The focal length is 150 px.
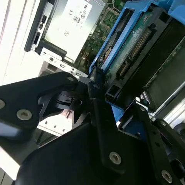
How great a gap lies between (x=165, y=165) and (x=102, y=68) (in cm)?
11.3

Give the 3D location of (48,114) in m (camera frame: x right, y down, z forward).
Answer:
(-0.030, 0.015, 0.106)

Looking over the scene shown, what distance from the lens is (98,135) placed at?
75 millimetres

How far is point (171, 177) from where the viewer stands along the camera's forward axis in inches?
2.77

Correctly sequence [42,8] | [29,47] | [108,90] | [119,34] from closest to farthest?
1. [108,90]
2. [119,34]
3. [42,8]
4. [29,47]

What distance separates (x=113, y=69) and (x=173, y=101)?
28.2 centimetres

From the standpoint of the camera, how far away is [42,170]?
5.7cm

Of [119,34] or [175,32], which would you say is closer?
[175,32]

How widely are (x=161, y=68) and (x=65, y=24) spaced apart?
33.3 cm

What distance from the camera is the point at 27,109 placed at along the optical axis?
77 millimetres

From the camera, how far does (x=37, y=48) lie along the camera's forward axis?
0.316 meters

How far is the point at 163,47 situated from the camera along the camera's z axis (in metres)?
0.106

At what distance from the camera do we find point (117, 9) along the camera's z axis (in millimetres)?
399

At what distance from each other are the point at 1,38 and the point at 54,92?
49.0 centimetres

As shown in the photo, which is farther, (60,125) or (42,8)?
(60,125)

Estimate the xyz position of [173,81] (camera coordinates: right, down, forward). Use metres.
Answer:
(0.208, -0.029, 0.378)

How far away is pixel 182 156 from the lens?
0.095 meters
